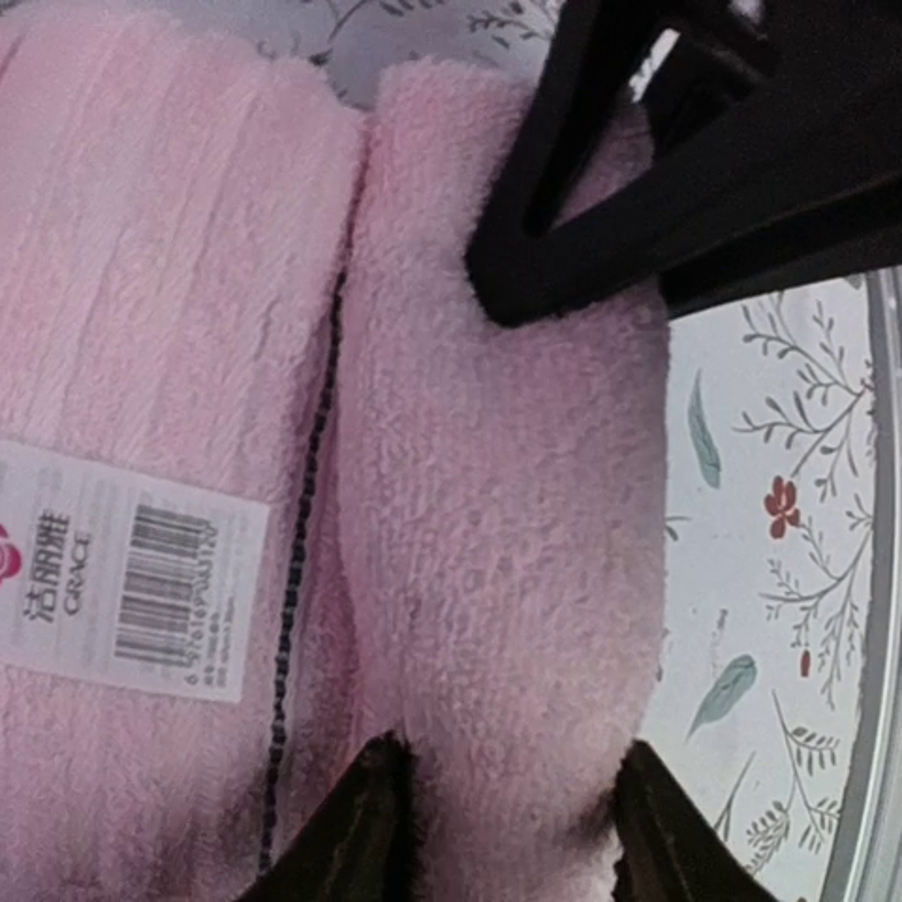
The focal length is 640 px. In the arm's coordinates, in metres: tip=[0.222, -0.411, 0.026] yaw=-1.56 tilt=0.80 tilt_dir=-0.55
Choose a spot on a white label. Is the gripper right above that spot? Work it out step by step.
White label: pixel (89, 572)
Spot straight below the gripper: (506, 766)
Gap right in the picture ≈ -0.065 m
Gap up in the picture ≈ 0.029 m
Picture right, in the arm's axes = (cos(yaw), sin(yaw)) = (cos(-1.56), sin(-1.56)) = (0.011, -1.000)
Picture up, in the arm's axes = (-sin(yaw), cos(yaw)) = (1.000, 0.011)
Move = gap right × picture right + gap up × picture up = -0.065 × (0.011, -1.000) + 0.029 × (1.000, 0.011) = (0.028, 0.065) m
Target = tip + move = (0.222, -0.411) + (0.028, 0.065) = (0.250, -0.346) m
Distance to move = √(0.028² + 0.065²) = 0.071 m
Lined up (within 0.02 m)? 0.071 ≥ 0.02, so no
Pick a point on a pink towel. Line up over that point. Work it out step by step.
Pink towel: pixel (502, 451)
Spot straight below the gripper: (506, 766)
Gap right in the picture ≈ -0.007 m
Gap up in the picture ≈ 0.048 m
Picture right, in the arm's axes = (cos(yaw), sin(yaw)) = (cos(-1.56), sin(-1.56)) = (0.011, -1.000)
Picture up, in the arm's axes = (-sin(yaw), cos(yaw)) = (1.000, 0.011)
Move = gap right × picture right + gap up × picture up = -0.007 × (0.011, -1.000) + 0.048 × (1.000, 0.011) = (0.048, 0.008) m
Target = tip + move = (0.222, -0.411) + (0.048, 0.008) = (0.270, -0.403) m
Distance to move = √(0.048² + 0.008²) = 0.049 m
Already lined up (within 0.02 m)? 0.049 ≥ 0.02, so no
